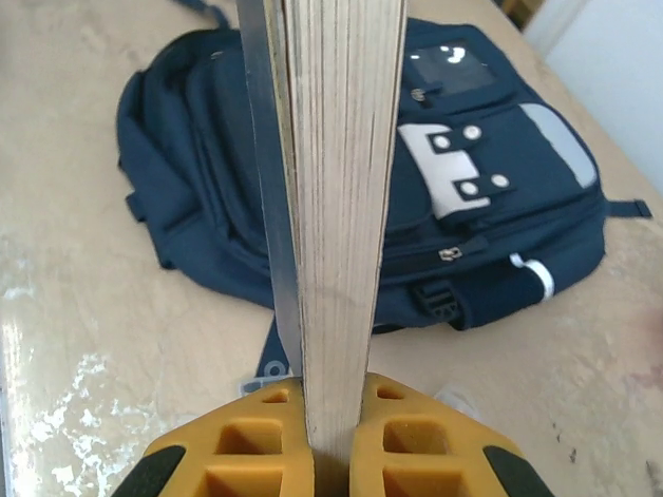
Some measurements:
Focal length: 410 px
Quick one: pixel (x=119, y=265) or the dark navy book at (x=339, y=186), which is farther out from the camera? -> The farther one is pixel (x=119, y=265).
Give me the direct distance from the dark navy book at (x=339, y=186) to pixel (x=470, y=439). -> Just about 4.5 cm.
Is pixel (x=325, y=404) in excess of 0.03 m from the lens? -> Yes
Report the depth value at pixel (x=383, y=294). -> I'd estimate 32.6 cm.
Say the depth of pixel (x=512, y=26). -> That's 65.0 cm.
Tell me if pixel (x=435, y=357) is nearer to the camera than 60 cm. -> Yes
